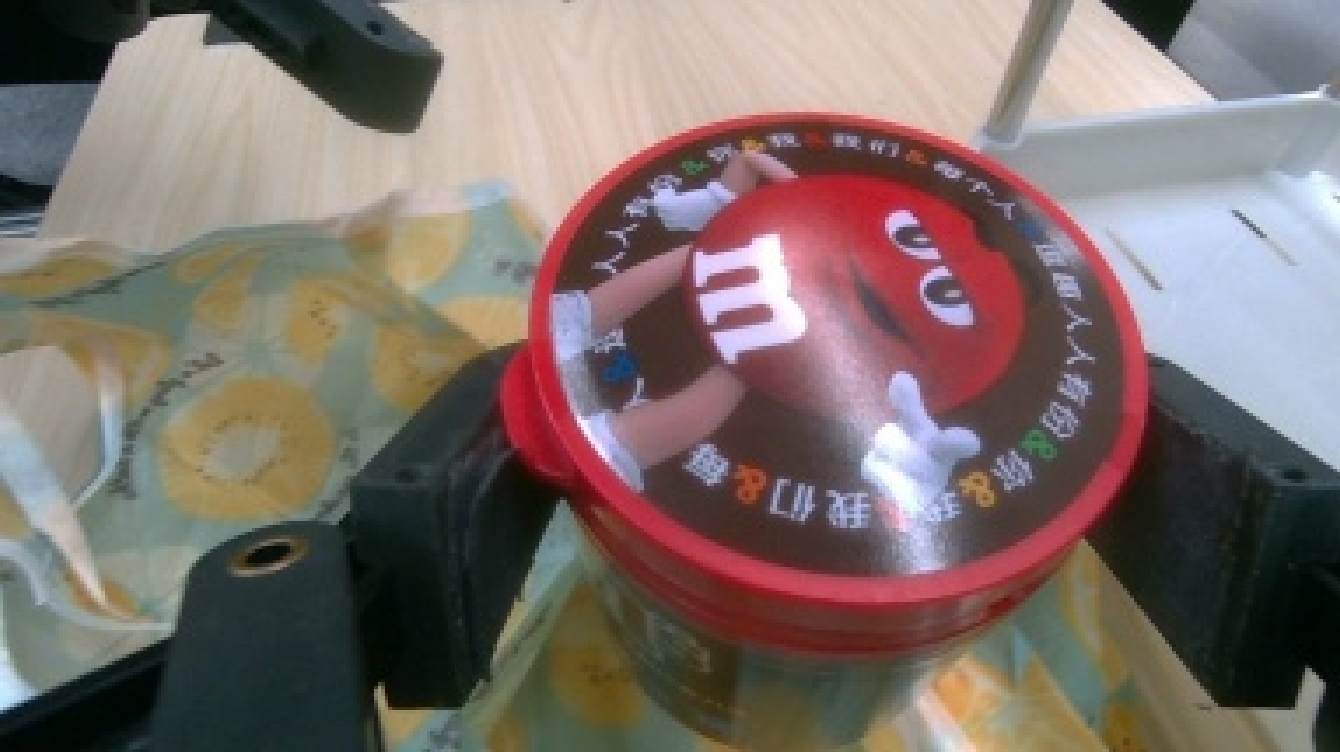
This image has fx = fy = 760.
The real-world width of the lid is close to 5.2 centimetres.
